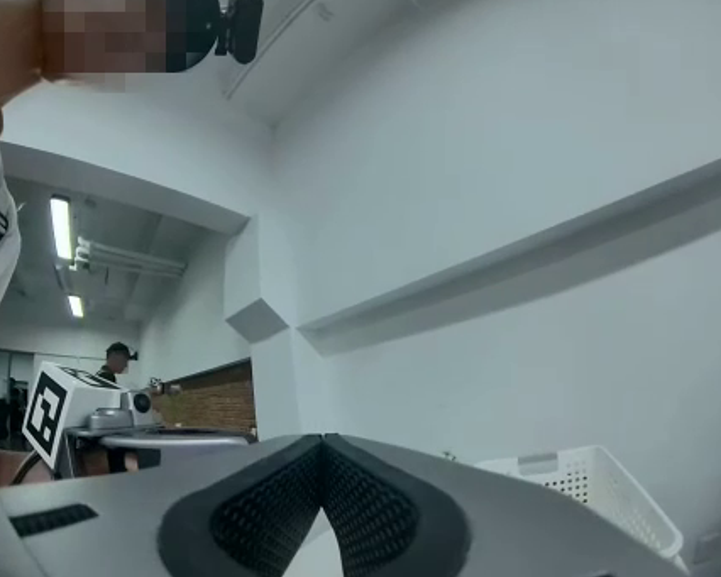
Q1. Does the spot at pixel (178, 349) lie beyond 1 metre of the camera? (Y/N)
A1. Y

Q2. Which is farther out, the spot at pixel (212, 120) or the spot at pixel (339, 249)?
A2. the spot at pixel (212, 120)

Q3. how far away is the spot at pixel (178, 349) from the spot at pixel (339, 249)
[meters]
A3. roughly 2.56 metres

Q4. What depth does the camera see the spot at pixel (264, 261) at (meters)?
A4. roughly 1.24 metres

Q5. Roughly how far is the spot at pixel (308, 352) from the spot at pixel (339, 142) in the actual scene (meters)?
A5. roughly 1.15 metres

Q6. Of the spot at pixel (308, 352) and the spot at pixel (151, 219), which is a longer way from the camera?
A6. the spot at pixel (151, 219)

